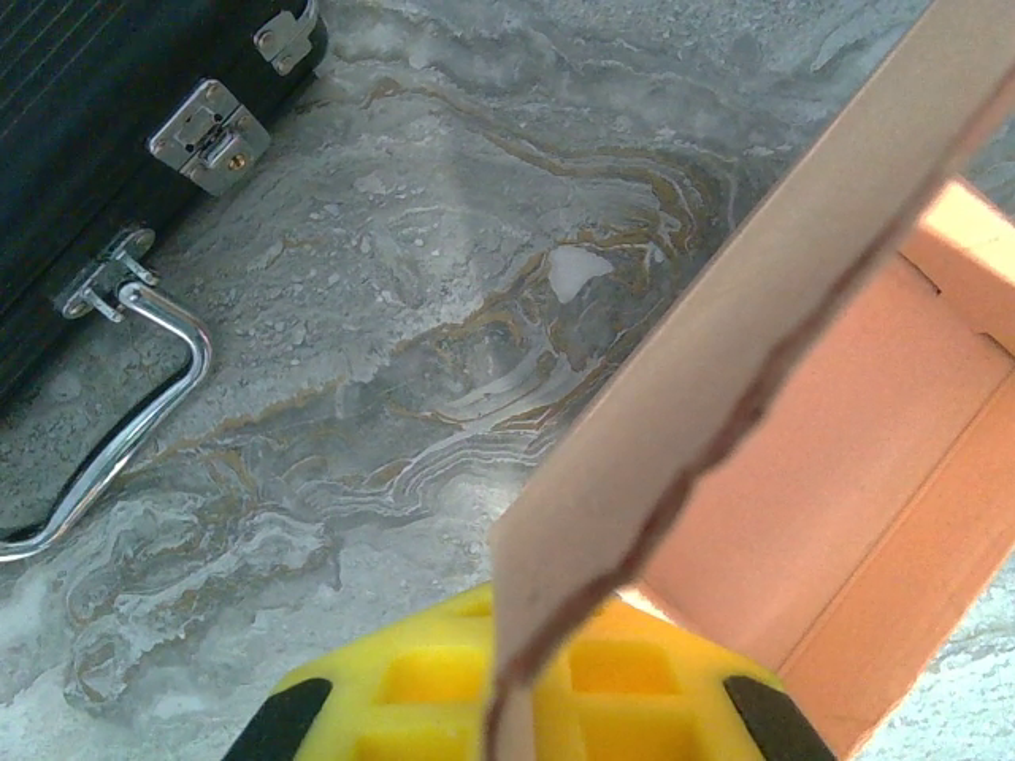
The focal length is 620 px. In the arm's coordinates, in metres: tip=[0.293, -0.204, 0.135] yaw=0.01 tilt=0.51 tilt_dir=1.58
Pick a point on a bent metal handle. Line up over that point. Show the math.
Bent metal handle: pixel (111, 455)
Going straight down, the gripper lands at: (525, 506)
Gap right in the image ≈ -0.135 m
Gap up in the image ≈ 0.018 m
Image right, in the arm's axes = (cos(yaw), sin(yaw)) = (cos(0.01), sin(0.01)) = (1.000, 0.010)
Image up, in the arm's axes = (-sin(yaw), cos(yaw)) = (-0.010, 1.000)
Move = gap right × image right + gap up × image up = -0.135 × (1.000, 0.010) + 0.018 × (-0.010, 1.000) = (-0.135, 0.017) m
Goal = tip + move = (0.293, -0.204) + (-0.135, 0.017) = (0.158, -0.187) m
Distance to move = √((-0.135)² + 0.017²) = 0.136 m
Lined up before the move (within 0.02 m)? 0.136 ≥ 0.02, so no
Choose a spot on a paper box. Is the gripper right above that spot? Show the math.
Paper box: pixel (790, 468)
Going straight down, the gripper lands at: (525, 506)
Gap right in the image ≈ 0.087 m
Gap up in the image ≈ 0.013 m
Image right, in the arm's axes = (cos(yaw), sin(yaw)) = (cos(0.01), sin(0.01)) = (1.000, 0.010)
Image up, in the arm's axes = (-sin(yaw), cos(yaw)) = (-0.010, 1.000)
Move = gap right × image right + gap up × image up = 0.087 × (1.000, 0.010) + 0.013 × (-0.010, 1.000) = (0.087, 0.014) m
Goal = tip + move = (0.293, -0.204) + (0.087, 0.014) = (0.380, -0.190) m
Distance to move = √(0.087² + 0.014²) = 0.088 m
Lined up (within 0.02 m)? 0.088 ≥ 0.02, so no
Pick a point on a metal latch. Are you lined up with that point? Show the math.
Metal latch: pixel (213, 138)
Going straight down, the gripper lands at: (525, 506)
Gap right in the image ≈ -0.089 m
Gap up in the image ≈ 0.111 m
Image right, in the arm's axes = (cos(yaw), sin(yaw)) = (cos(0.01), sin(0.01)) = (1.000, 0.010)
Image up, in the arm's axes = (-sin(yaw), cos(yaw)) = (-0.010, 1.000)
Move = gap right × image right + gap up × image up = -0.089 × (1.000, 0.010) + 0.111 × (-0.010, 1.000) = (-0.090, 0.110) m
Goal = tip + move = (0.293, -0.204) + (-0.090, 0.110) = (0.203, -0.094) m
Distance to move = √((-0.090)² + 0.110²) = 0.142 m
Lined up (within 0.02 m)? 0.142 ≥ 0.02, so no
